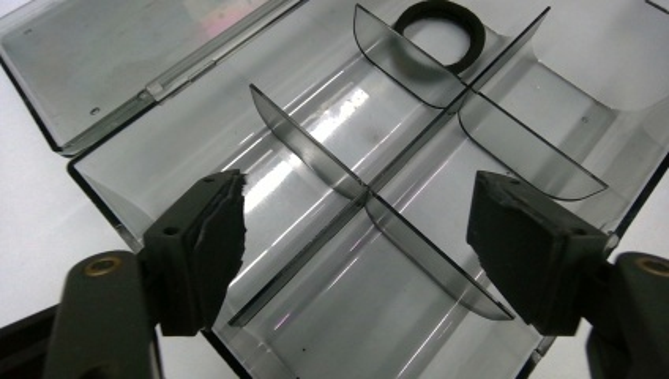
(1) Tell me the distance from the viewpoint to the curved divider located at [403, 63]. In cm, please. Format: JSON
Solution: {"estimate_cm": 14.8}
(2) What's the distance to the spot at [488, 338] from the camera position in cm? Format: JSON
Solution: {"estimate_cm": 12.1}
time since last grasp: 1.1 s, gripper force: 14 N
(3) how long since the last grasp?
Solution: It's been 1.1 s since the last grasp.
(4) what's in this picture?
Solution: A clear plastic box with dividers lies open on a white surface, with a black ring in one compartment and dark gripper fingers in the foreground.
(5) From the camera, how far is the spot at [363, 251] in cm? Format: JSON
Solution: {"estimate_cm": 13.1}
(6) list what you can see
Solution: clear divided box, lid, black ring, gripper fingers
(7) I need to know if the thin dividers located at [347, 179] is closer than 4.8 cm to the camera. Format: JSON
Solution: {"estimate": false}
